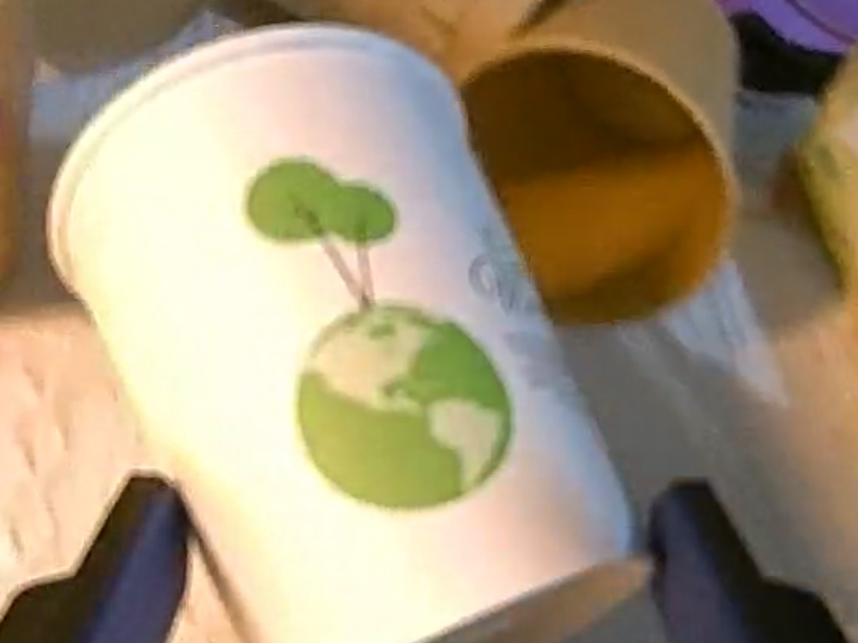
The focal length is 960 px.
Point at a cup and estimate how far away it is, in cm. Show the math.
Position in the image: (283, 242)
Endpoints: (154, 448), (527, 275)
Span in pixels = √((527 - 154)² + (448 - 275)²) = 411 px
True span ≈ 5.2 cm
Depth = focal length × true span / span in pixels = 960 × 5.2 / 411 = 12.1 cm
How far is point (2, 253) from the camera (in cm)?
18.2
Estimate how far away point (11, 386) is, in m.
0.180
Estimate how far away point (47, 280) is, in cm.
19.7
